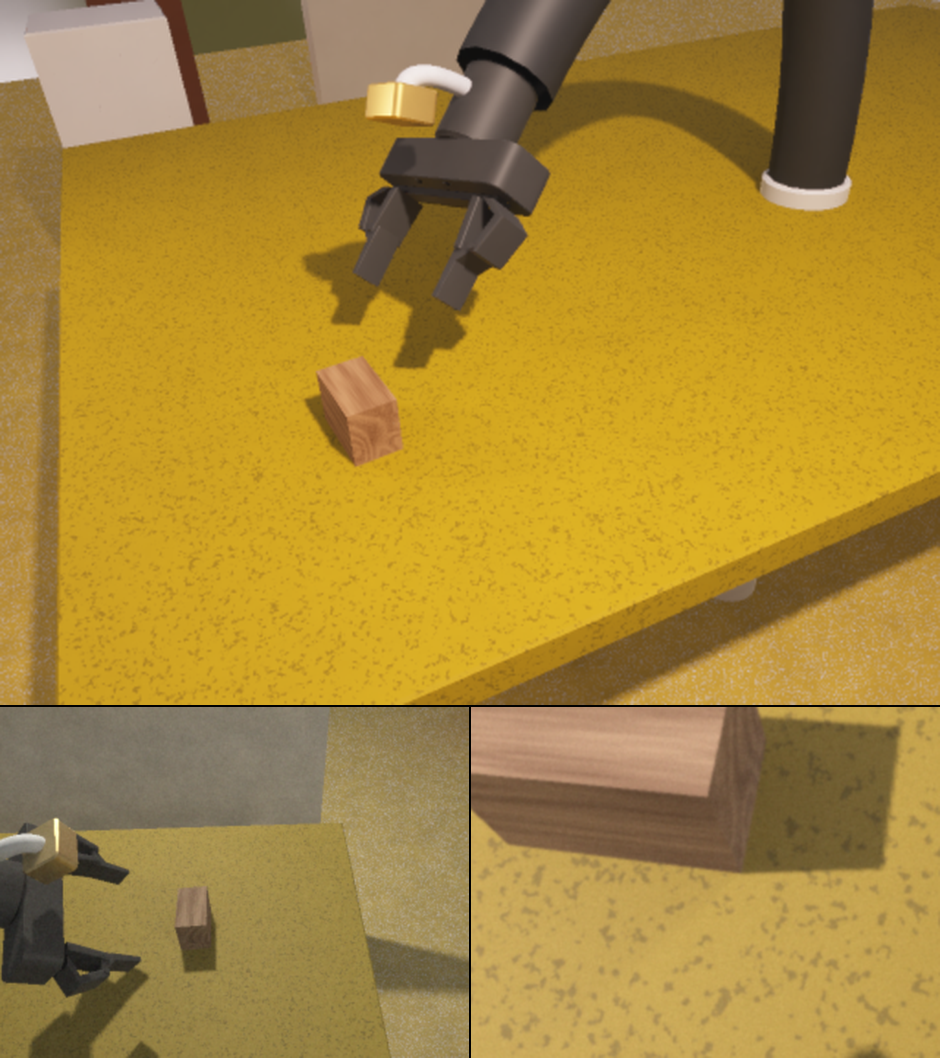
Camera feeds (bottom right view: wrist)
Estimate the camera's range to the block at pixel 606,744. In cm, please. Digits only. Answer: 16.7
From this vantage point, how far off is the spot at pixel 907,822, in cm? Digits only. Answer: 19.5
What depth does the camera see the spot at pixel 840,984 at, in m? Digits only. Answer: 0.186
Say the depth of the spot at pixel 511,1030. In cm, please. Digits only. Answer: 19.6
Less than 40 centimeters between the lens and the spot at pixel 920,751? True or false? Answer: true
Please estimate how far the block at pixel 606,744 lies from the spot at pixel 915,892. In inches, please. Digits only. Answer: 3.0
